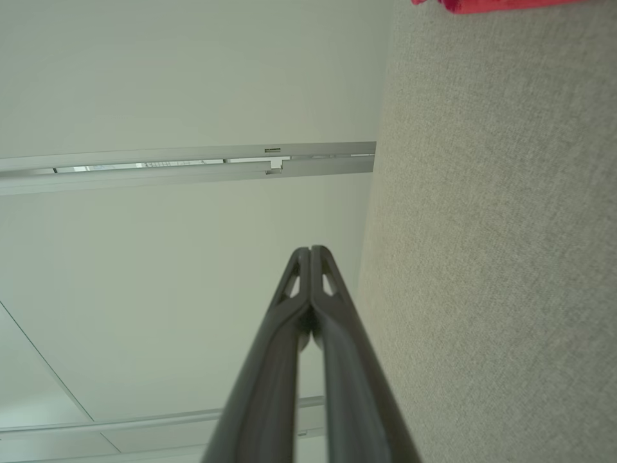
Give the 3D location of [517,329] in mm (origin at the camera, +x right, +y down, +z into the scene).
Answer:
(105, 49, 160)

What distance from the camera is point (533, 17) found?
0.450ft

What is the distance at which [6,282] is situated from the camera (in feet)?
2.164

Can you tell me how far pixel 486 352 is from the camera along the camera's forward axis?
18.3 cm

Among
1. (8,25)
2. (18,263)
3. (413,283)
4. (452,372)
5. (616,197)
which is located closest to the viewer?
(616,197)

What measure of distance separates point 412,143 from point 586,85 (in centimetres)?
14.7

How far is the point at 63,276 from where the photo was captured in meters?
0.660

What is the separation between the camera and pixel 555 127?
13.3 centimetres

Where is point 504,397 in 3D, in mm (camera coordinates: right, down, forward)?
(106, 89, 171)

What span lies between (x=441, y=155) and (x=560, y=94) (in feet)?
0.299

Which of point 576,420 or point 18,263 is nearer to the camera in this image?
point 576,420

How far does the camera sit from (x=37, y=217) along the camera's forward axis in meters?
0.596

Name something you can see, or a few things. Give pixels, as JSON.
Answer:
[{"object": "garment", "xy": [487, 4]}]

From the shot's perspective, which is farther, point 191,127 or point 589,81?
point 191,127

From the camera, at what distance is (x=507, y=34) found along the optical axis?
15.3 cm

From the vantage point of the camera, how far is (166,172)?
590mm

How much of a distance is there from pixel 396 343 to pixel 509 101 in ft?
0.796

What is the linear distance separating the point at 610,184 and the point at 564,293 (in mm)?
48
